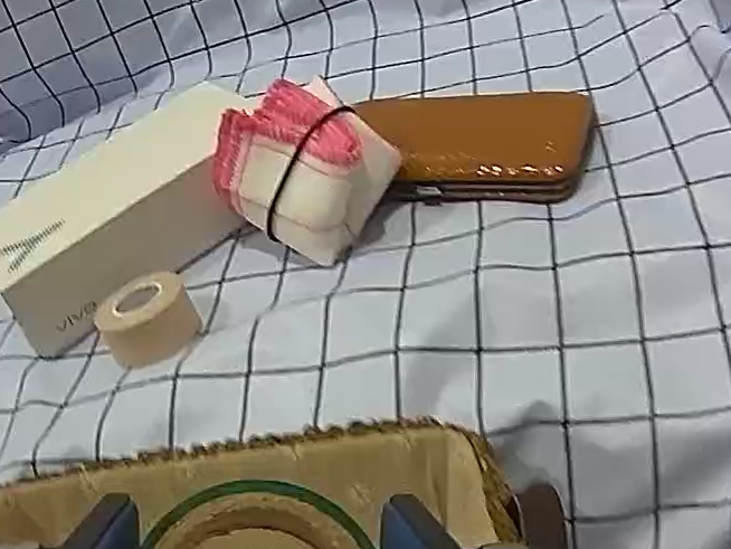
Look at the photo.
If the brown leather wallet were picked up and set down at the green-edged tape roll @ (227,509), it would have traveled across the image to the left.
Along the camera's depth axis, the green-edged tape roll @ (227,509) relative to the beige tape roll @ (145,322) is closer.
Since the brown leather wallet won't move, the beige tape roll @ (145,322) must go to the right in the image to meet it.
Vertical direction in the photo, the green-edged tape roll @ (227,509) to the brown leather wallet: up.
